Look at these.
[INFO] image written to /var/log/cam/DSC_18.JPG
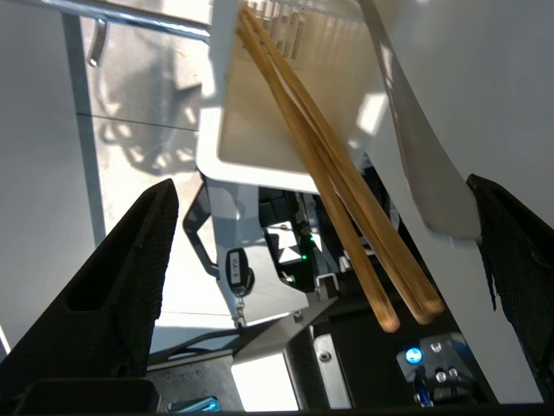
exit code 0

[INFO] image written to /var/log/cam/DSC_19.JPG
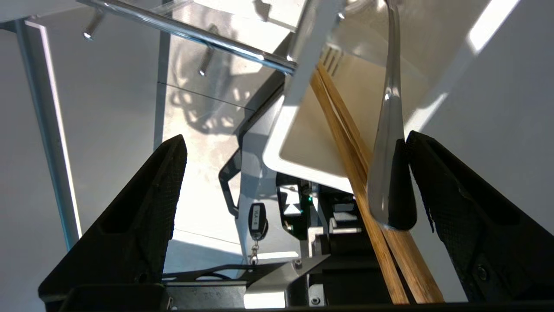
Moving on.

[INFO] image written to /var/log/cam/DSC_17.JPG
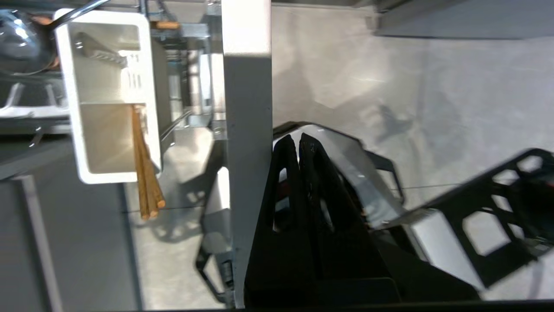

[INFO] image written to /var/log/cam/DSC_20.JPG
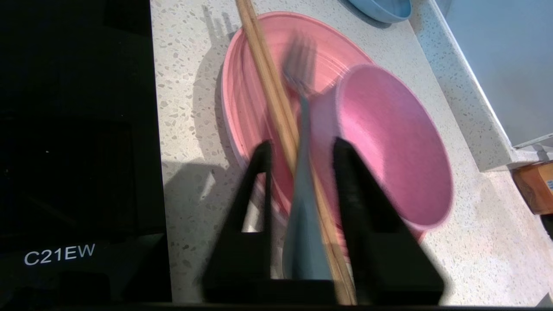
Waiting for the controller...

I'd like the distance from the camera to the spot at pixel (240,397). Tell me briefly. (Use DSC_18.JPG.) About 0.372 m from the camera.
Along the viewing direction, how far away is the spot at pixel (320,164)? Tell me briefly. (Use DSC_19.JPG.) It's 0.181 m away.
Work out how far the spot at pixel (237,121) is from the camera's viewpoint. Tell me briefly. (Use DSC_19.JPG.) The depth is 0.862 m.
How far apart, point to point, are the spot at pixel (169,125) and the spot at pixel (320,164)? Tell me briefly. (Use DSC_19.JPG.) That's roughly 0.800 m.
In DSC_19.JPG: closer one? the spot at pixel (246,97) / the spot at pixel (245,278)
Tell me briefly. The spot at pixel (245,278) is the nearer one.
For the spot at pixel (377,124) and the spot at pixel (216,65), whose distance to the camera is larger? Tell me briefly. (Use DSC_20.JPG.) I'd go with the spot at pixel (377,124).
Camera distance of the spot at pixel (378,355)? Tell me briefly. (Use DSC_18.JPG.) I'd estimate 0.351 m.
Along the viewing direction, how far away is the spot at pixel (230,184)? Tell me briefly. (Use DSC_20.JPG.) I'd estimate 0.174 m.
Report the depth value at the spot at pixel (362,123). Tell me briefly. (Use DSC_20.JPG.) 0.248 m, roughly.
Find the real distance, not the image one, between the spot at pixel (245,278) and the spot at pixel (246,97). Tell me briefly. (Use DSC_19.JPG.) Straight line: 0.549 m.
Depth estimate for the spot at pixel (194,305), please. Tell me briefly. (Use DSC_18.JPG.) Maybe 1.193 m.
